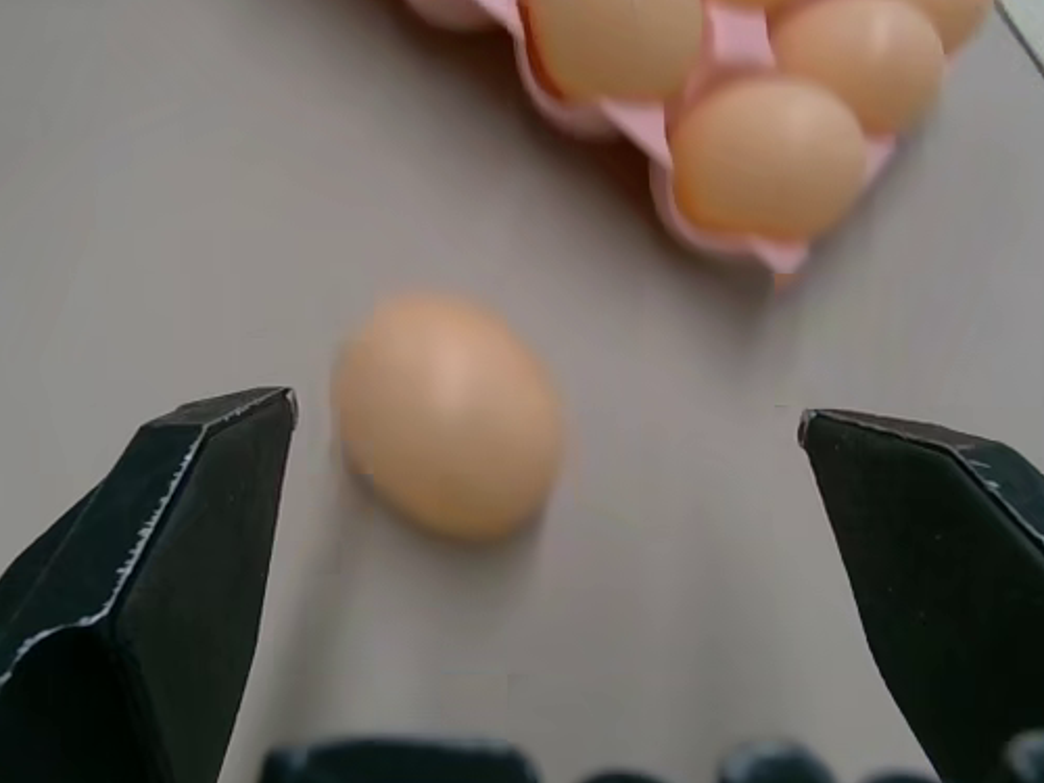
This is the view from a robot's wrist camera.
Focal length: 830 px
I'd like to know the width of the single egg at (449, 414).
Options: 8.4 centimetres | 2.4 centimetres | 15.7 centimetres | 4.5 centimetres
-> 4.5 centimetres
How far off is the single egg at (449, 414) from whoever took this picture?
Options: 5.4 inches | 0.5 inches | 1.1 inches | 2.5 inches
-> 5.4 inches
